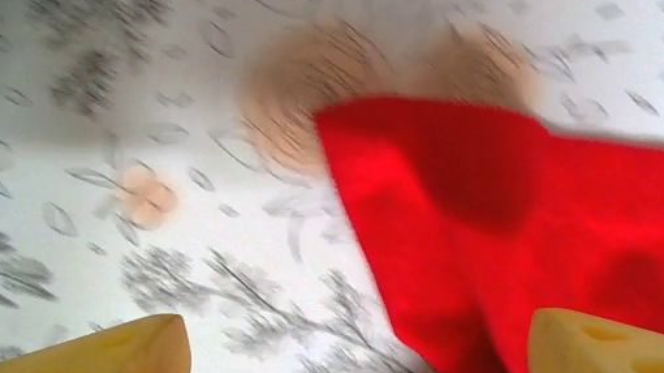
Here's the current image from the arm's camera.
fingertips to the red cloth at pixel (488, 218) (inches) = 2.3
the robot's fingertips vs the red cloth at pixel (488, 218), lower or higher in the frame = lower
